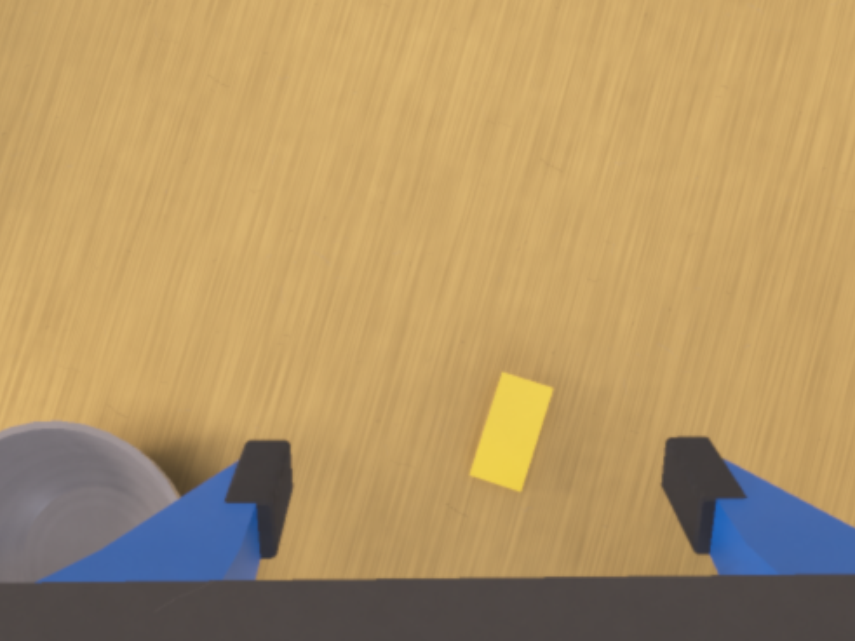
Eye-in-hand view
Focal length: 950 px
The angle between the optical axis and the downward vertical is 9°.
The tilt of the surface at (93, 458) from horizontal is 53°.
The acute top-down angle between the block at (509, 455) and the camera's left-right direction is 72°.
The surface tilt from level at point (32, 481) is 49°.
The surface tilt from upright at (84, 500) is 83°.
